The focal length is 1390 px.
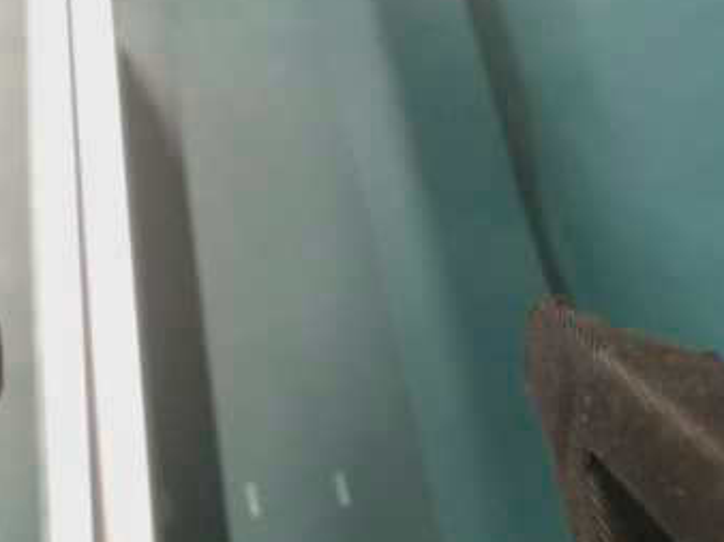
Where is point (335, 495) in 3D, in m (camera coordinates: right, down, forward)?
(-0.009, 0.074, 0.457)

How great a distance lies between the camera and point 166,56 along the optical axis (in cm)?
58.3

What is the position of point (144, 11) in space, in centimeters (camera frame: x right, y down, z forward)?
(-9.4, -11.2, 59.9)

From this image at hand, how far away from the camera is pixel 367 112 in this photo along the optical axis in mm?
566

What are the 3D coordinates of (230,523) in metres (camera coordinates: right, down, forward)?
(-0.043, 0.082, 0.449)

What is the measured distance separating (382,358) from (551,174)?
0.110 meters

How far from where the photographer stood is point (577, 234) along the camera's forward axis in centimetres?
52.9

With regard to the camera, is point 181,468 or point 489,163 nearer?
point 181,468

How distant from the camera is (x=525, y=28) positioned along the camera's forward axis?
59.7cm

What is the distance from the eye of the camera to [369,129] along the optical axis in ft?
1.836

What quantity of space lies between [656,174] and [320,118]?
0.433 feet

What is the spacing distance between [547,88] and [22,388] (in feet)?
0.802

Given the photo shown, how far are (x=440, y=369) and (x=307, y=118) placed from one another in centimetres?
13.0

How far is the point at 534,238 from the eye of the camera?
0.527m

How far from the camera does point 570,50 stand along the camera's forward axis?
0.590m

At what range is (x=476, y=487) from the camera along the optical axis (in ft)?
1.511

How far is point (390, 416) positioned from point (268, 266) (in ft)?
0.255

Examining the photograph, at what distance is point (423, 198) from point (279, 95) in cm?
7.9

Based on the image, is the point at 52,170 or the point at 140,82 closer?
the point at 52,170

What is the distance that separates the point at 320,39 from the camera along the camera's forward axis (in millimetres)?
591
